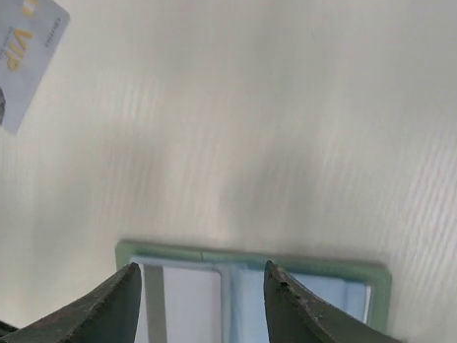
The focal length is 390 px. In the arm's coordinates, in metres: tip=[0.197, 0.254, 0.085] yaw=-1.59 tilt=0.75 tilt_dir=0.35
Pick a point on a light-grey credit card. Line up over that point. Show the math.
Light-grey credit card: pixel (22, 27)
Spot straight below the gripper: (244, 234)
Error right in the image ≈ -0.138 m
Error up in the image ≈ 0.118 m
Image right, in the arm's axes = (cos(yaw), sin(yaw)) = (cos(-1.59), sin(-1.59)) = (-0.019, -1.000)
Image up, in the arm's axes = (-sin(yaw), cos(yaw)) = (1.000, -0.019)
Move = error right · image right + error up · image up = -0.138 · (-0.019, -1.000) + 0.118 · (1.000, -0.019) = (0.121, 0.136) m
New position = tip + move = (0.197, 0.254) + (0.121, 0.136) = (0.318, 0.390) m
Length of the move = √(0.121² + 0.136²) = 0.182 m
Lined up before the move (within 0.02 m)? 0.182 ≥ 0.02, so no
